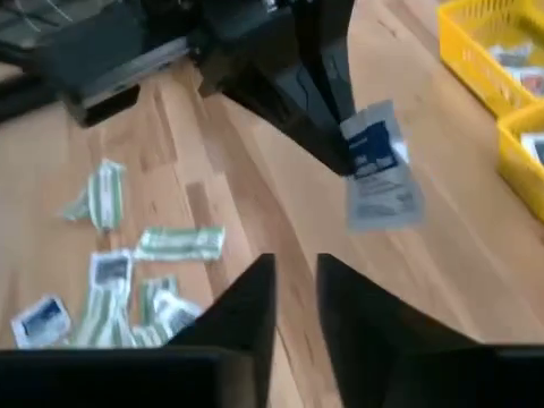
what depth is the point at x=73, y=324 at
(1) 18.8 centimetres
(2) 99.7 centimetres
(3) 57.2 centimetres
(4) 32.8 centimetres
(4) 32.8 centimetres
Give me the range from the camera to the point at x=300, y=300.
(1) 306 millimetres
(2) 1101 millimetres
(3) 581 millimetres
(1) 306 millimetres
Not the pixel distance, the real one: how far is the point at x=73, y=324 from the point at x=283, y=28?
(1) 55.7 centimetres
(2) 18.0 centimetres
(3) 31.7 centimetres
(3) 31.7 centimetres
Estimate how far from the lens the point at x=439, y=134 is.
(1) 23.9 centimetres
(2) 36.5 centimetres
(2) 36.5 centimetres
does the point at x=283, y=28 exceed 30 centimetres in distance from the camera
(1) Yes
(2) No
(2) No
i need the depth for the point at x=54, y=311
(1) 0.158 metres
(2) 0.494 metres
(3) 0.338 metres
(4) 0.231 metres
(3) 0.338 metres
